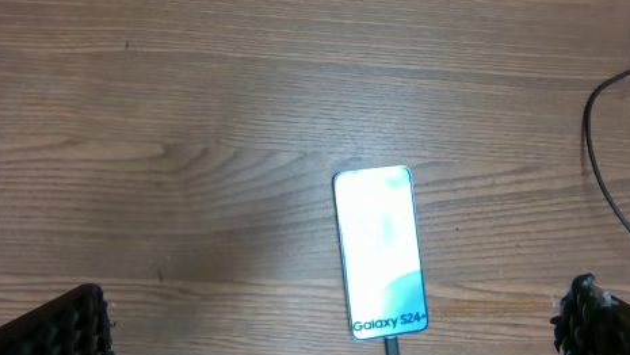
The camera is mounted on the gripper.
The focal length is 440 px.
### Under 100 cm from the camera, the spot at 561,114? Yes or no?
Yes

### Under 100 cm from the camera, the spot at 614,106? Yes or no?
Yes

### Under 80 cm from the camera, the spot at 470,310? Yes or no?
Yes

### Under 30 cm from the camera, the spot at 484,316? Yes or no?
No

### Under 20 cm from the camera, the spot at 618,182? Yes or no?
No

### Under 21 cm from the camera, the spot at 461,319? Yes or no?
No

